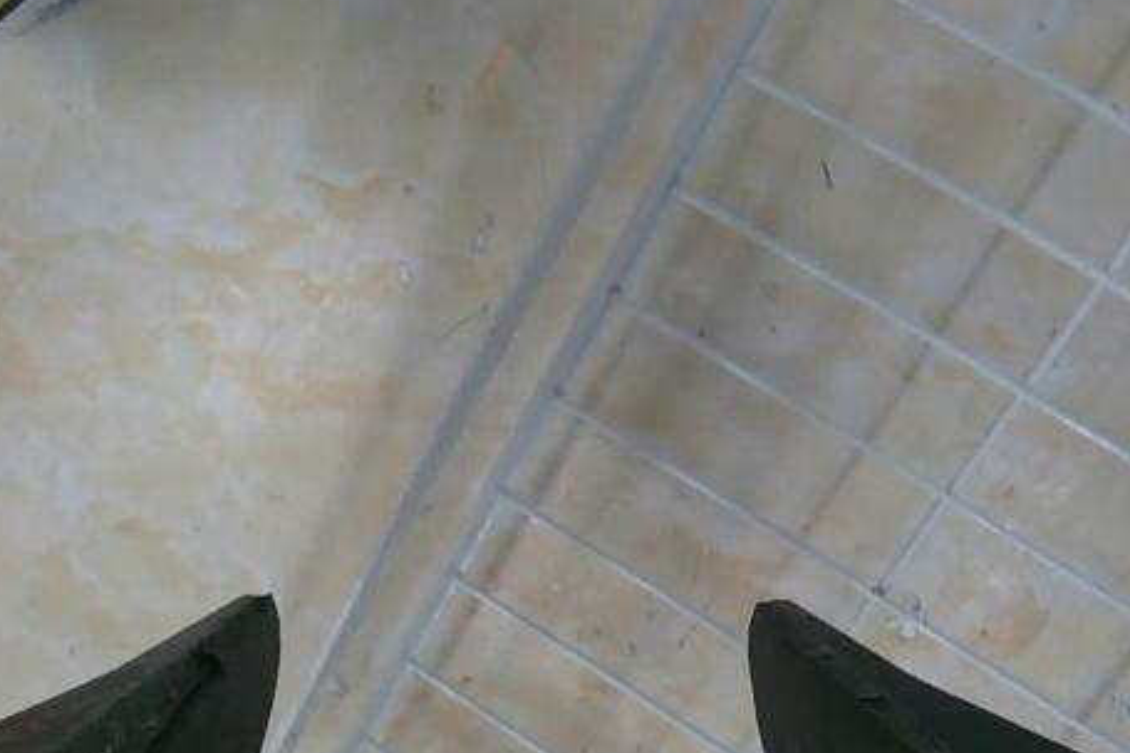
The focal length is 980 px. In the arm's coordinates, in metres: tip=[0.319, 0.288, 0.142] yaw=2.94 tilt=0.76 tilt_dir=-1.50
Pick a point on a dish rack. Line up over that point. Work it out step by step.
Dish rack: at (871, 357)
Where the gripper would land: (632, 492)
Gap right in the picture ≈ 0.062 m
Gap up in the picture ≈ 0.038 m
Picture right, in the arm's axes = (cos(yaw), sin(yaw)) = (cos(2.94), sin(2.94)) = (-0.980, 0.200)
Picture up, in the arm's axes = (-sin(yaw), cos(yaw)) = (-0.200, -0.980)
Move = gap right · picture right + gap up · picture up = 0.062 · (-0.980, 0.200) + 0.038 · (-0.200, -0.980) = (-0.068, -0.025) m
Goal = tip + move = (0.319, 0.288) + (-0.068, -0.025) = (0.251, 0.263) m
Distance to move = √((-0.068)² + (-0.025)²) = 0.072 m
Lined up before the move (within 0.02 m)? 0.072 ≥ 0.02, so no
